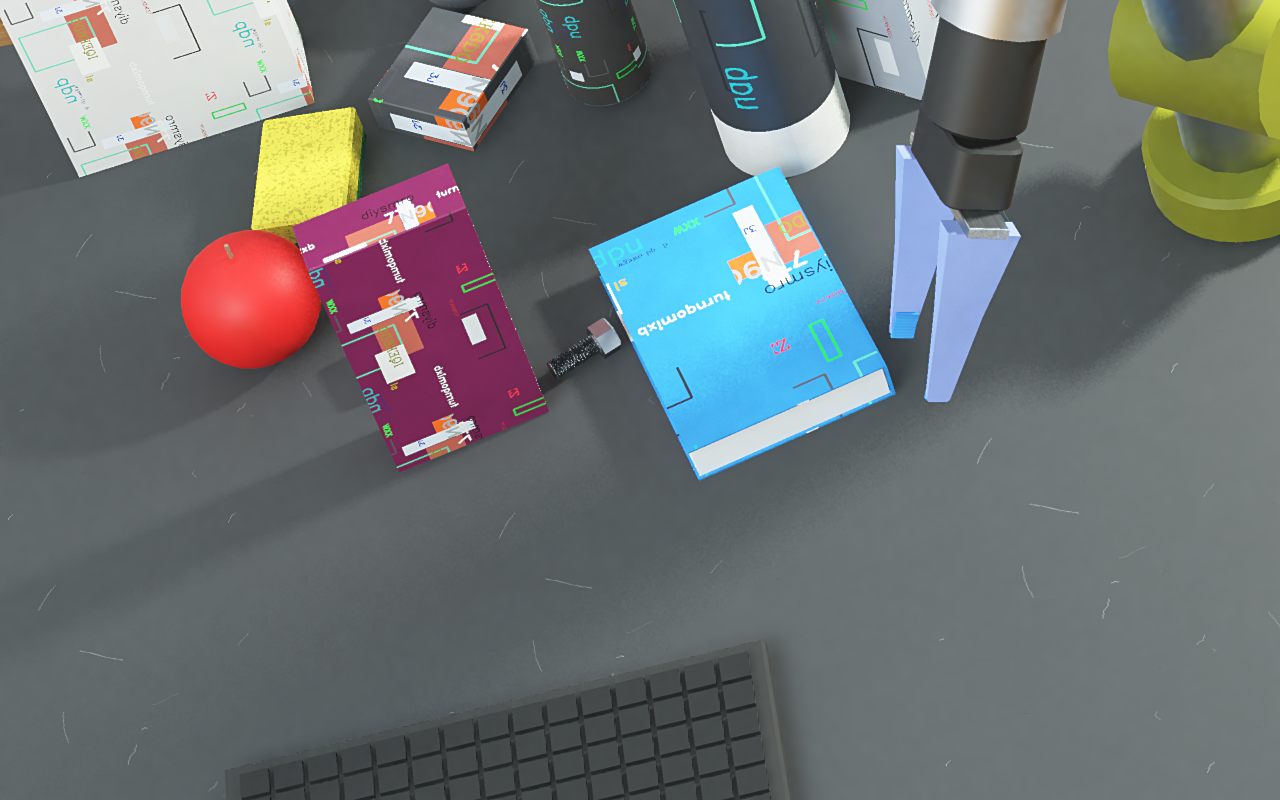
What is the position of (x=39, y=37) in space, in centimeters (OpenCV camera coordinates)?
(-35.5, -21.4, 287.0)

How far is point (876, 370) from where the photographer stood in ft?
8.75

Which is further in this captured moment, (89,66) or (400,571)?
(89,66)

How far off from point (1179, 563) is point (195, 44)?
0.71 m

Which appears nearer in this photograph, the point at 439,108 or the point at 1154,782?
the point at 1154,782

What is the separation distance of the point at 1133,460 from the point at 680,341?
27.2cm

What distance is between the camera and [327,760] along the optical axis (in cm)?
259.6

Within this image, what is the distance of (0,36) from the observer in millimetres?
4390

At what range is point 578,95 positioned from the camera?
2.88 metres

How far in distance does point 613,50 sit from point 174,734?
1.624ft

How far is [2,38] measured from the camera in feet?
14.39

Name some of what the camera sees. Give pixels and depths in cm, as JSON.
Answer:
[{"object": "book", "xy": [741, 323], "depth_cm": 271.3}, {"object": "sponge", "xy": [307, 168], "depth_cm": 287.6}]

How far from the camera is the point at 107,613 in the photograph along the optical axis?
272.5 centimetres

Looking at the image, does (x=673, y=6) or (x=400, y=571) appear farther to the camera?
(x=673, y=6)

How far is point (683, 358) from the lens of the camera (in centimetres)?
270.7

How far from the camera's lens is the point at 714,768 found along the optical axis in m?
2.53

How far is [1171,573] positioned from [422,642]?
41.3cm

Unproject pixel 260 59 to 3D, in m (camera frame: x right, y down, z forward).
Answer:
(-0.228, -0.204, 2.914)
